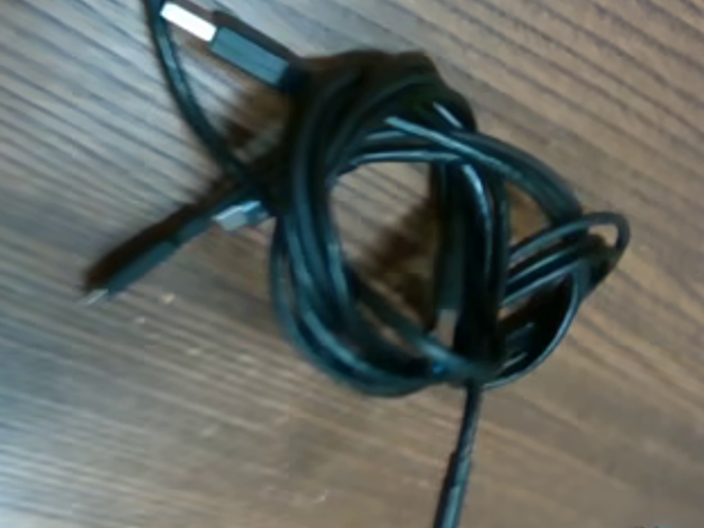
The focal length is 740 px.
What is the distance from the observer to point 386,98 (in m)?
0.19

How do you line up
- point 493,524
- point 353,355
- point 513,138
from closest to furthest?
point 353,355 < point 513,138 < point 493,524

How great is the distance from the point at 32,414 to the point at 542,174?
16.7cm

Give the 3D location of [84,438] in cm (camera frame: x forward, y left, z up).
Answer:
(21.3, 8.1, -5.3)

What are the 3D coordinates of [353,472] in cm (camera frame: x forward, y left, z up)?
(26.2, 0.0, -7.6)

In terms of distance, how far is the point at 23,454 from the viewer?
0.676 ft

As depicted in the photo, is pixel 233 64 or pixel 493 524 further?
pixel 493 524

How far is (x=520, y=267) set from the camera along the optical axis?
23.2 centimetres

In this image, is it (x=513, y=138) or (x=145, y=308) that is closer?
(x=145, y=308)

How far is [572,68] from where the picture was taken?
0.25m

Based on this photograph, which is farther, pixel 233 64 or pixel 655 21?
pixel 655 21

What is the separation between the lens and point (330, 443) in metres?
0.25

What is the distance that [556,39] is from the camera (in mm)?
246

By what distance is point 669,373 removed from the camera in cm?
32.1

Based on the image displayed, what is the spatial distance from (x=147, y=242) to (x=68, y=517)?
92 millimetres

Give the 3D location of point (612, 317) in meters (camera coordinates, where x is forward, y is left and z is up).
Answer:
(0.296, -0.102, -0.021)

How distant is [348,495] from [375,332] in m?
0.09

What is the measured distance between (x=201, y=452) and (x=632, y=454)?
198 millimetres

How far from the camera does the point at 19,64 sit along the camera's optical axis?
17.9cm

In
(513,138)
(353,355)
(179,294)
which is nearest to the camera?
(353,355)

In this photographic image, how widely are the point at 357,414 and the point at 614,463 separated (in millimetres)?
137

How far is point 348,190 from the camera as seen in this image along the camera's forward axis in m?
0.23

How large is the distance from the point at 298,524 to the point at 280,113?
0.473 ft
